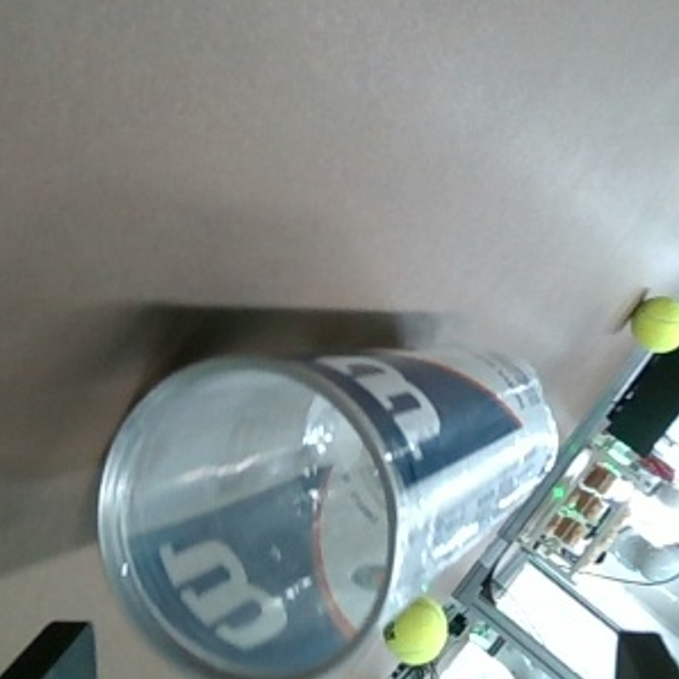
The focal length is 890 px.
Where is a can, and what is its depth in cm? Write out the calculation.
Pixel: (274, 518)
Opposite edges: (322, 358), (335, 666)
Span in pixels = √((335 − 322)² + (666 − 358)²) = 308 px
Real span ≈ 7.8 cm
Distance from the camera = focal length × real span ÷ span in pixels = 890 × 7.8 ÷ 308 = 22.5 cm
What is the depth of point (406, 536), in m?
0.205
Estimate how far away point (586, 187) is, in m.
0.443
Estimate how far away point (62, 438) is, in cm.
19.1
